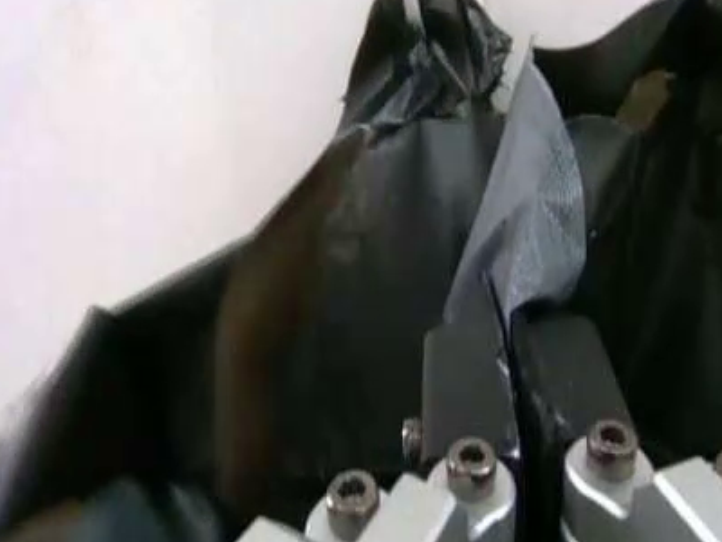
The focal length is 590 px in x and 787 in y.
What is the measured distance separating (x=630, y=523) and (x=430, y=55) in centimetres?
18.8

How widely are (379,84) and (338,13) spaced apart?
8.5 centimetres

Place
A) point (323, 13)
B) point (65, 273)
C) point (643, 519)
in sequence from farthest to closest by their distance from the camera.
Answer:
point (65, 273), point (323, 13), point (643, 519)

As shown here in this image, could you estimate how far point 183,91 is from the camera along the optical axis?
0.367 meters

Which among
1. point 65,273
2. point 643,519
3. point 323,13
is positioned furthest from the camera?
point 65,273

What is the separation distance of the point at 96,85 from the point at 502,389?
1.204 feet

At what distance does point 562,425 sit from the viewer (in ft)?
0.301

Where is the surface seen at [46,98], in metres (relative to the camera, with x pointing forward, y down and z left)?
(0.417, -0.085, 0.205)

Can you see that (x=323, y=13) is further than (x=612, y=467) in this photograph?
Yes

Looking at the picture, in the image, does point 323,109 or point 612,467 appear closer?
point 612,467

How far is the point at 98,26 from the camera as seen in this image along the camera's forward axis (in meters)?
0.395

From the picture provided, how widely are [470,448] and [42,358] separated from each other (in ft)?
1.344

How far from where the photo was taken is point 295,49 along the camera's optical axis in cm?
33.2

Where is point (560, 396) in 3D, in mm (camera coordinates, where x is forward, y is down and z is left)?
(98, 16, -34)

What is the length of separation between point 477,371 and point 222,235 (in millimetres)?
271

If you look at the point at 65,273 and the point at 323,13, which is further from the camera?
the point at 65,273

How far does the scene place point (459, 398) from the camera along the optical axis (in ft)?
0.331

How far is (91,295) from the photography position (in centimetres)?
40.5

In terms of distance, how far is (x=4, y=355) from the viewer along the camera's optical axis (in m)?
0.442

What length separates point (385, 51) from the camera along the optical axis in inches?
9.94

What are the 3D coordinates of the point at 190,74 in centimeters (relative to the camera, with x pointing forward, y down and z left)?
(36.4, -8.6, 9.9)

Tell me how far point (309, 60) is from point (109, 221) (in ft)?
0.524

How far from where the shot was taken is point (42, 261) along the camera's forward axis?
0.423 metres
